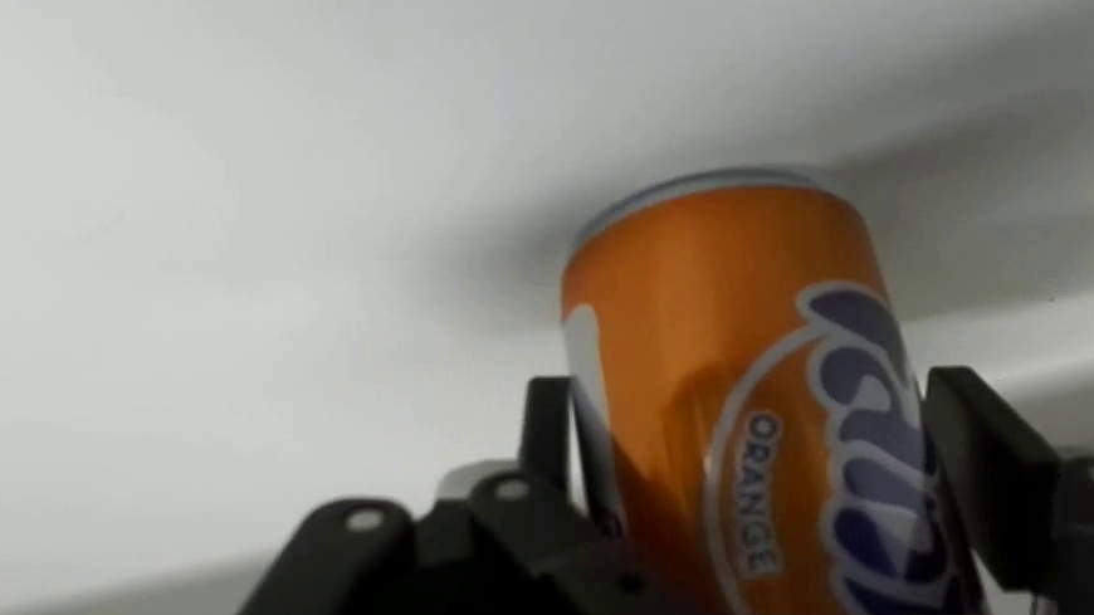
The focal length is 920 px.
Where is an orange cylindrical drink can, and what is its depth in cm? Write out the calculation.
Location: (757, 387)
Edges: (599, 452), (911, 367)
Size in the image = sqrt((911 - 599)**2 + (452 - 367)**2) = 323 px
Physical size ~ 5.1 cm
Depth = focal length * physical size / size in the image = 920 * 5.1 / 323 = 14.5 cm
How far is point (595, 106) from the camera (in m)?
0.13
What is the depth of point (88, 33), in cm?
10.6
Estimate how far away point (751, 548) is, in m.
0.13
